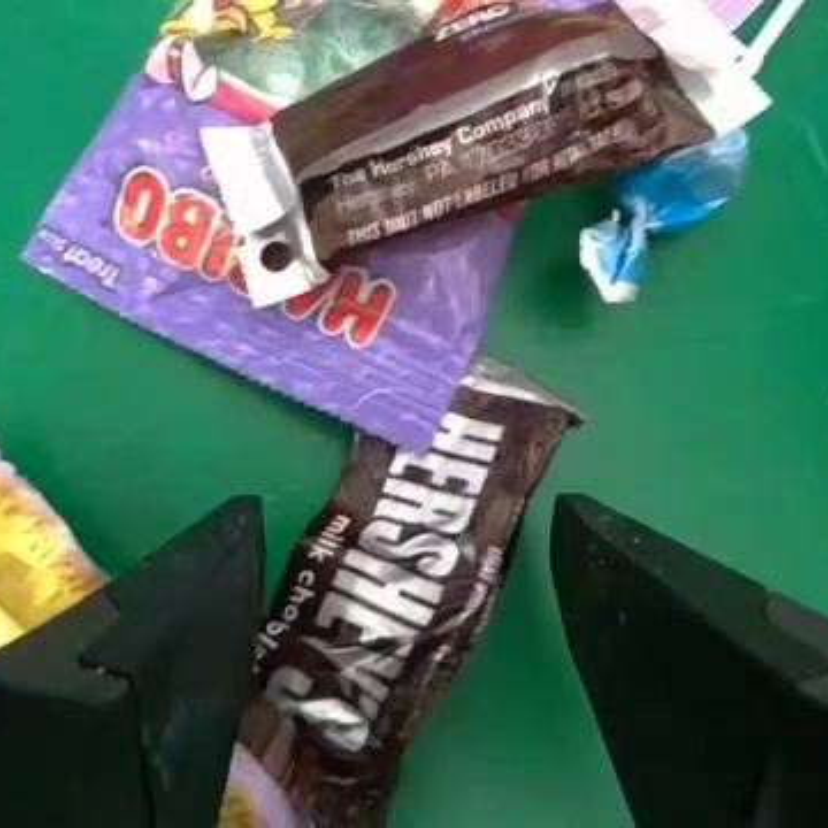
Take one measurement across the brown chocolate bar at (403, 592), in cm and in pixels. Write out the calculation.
True size: about 2.8 cm
Edge pixels: (301, 539), (478, 631)
Apparent size = sqrt((478 - 301)^2 + (631 - 539)^2) = 199 px
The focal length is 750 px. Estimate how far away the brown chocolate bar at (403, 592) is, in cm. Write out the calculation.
Depth = focal length * true size / apparent size = 750 * 2.8 / 199 = 10.6 cm
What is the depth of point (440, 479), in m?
0.110
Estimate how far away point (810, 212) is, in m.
0.133
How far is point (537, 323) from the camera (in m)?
0.127
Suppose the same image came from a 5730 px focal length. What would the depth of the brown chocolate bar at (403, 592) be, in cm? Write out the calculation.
Depth = focal length * true size / apparent size = 5730 * 2.8 / 199 = 80.6 cm
